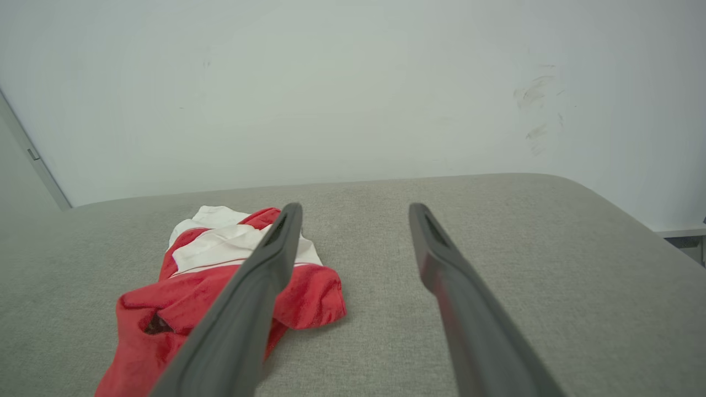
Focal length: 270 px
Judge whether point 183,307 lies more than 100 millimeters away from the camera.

yep

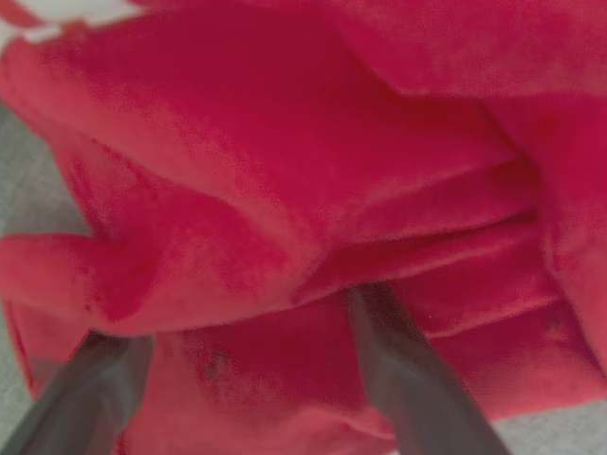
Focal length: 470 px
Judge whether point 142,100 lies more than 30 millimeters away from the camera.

yep

